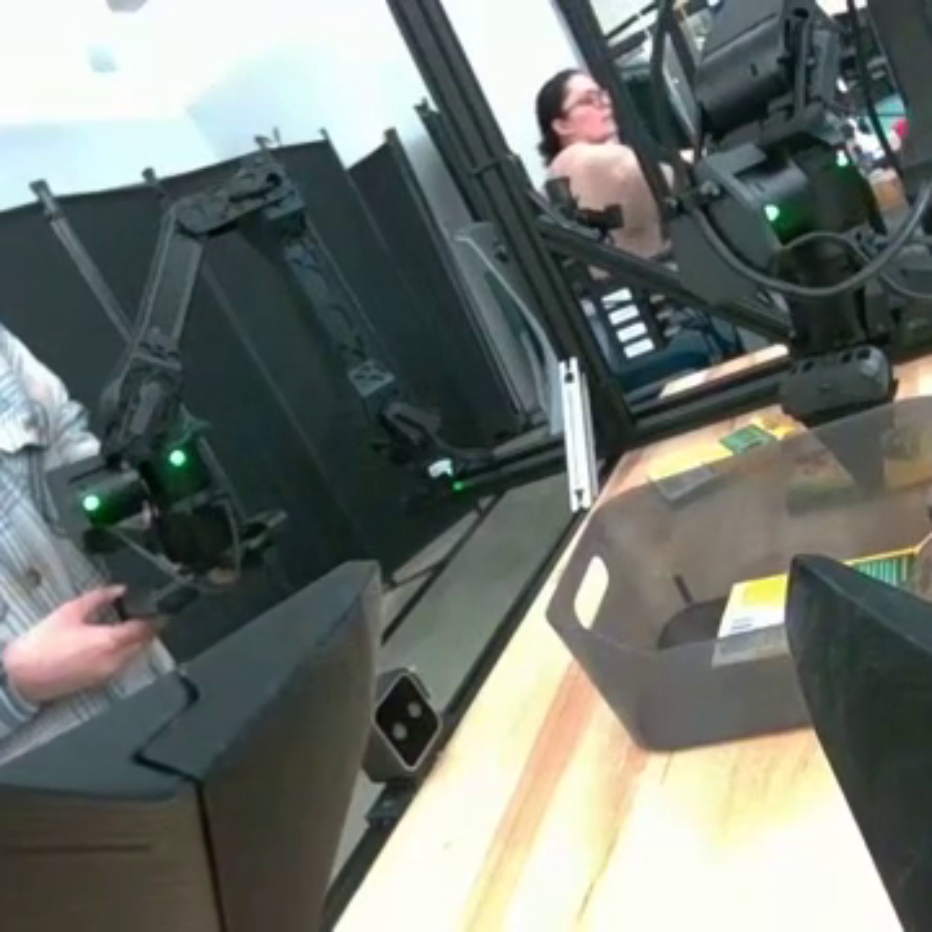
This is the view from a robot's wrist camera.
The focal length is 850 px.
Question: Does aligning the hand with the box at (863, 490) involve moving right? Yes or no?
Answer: Yes

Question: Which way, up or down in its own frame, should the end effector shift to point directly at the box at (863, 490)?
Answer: Down

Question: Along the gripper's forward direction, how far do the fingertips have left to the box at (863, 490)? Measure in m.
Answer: 0.308 meters

